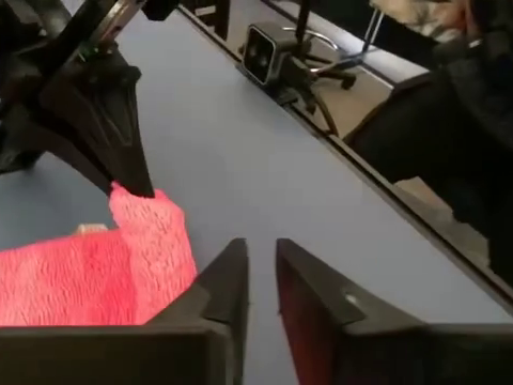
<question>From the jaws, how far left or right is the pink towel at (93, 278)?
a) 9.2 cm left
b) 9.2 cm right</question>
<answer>a</answer>
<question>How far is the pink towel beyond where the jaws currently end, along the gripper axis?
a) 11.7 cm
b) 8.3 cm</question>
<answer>b</answer>
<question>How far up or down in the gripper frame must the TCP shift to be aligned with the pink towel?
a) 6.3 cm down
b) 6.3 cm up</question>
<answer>a</answer>
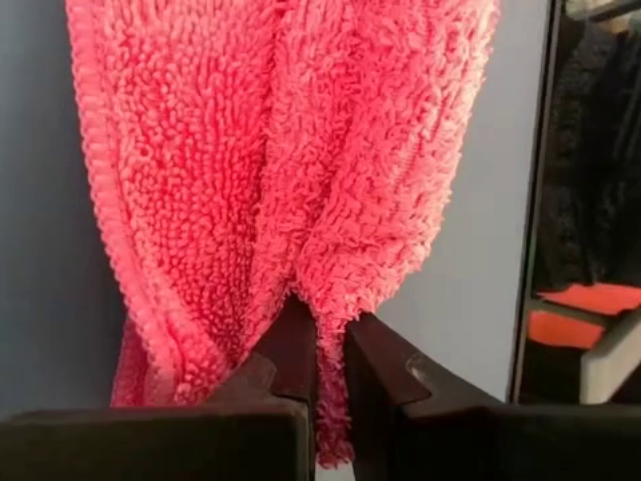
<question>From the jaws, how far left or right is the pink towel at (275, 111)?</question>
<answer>1.2 cm left</answer>
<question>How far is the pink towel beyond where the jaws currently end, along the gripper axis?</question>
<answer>2.0 cm</answer>
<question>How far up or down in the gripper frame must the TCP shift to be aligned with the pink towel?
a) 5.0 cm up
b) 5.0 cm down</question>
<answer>a</answer>
